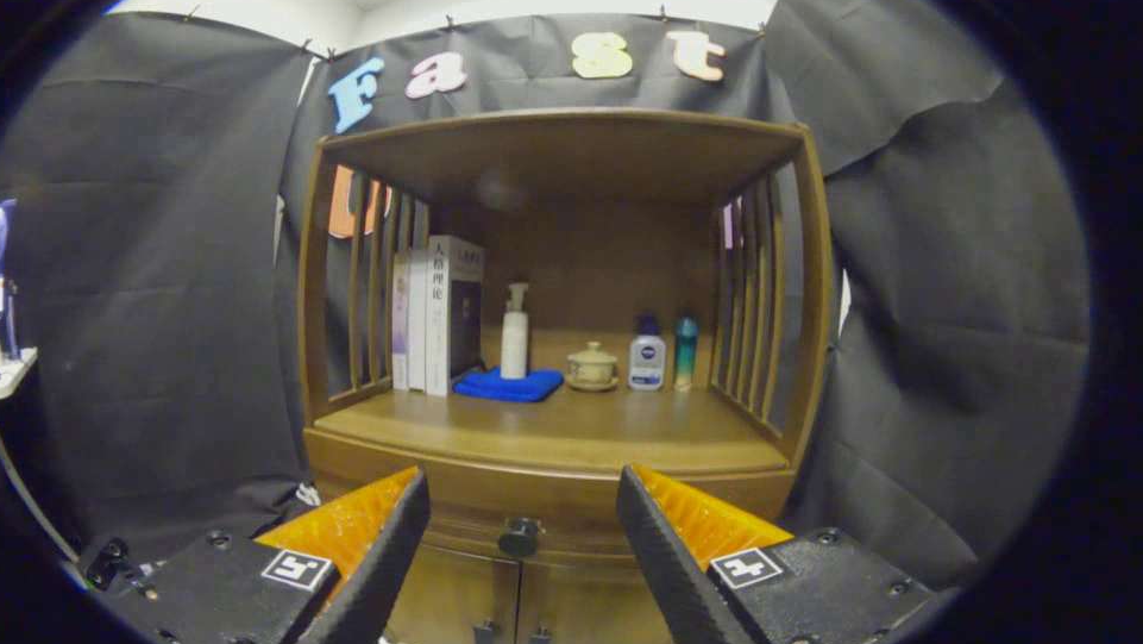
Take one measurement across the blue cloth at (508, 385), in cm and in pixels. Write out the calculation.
Actual span ≈ 15.5 cm
Endpoints: (456, 383), (556, 387)
Apparent span = √((556 - 456)² + (387 - 383)²) = 100 px
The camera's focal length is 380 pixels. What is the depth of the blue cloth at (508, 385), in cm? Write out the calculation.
Depth = focal length · actual span / apparent span = 380 · 15.5 / 100 = 58.9 cm
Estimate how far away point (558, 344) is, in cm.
67.2
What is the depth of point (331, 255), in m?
1.050
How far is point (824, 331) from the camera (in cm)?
25.9
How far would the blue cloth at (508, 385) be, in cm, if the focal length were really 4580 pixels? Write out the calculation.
Depth = focal length · actual span / apparent span = 4580 · 15.5 / 100 = 709.9 cm
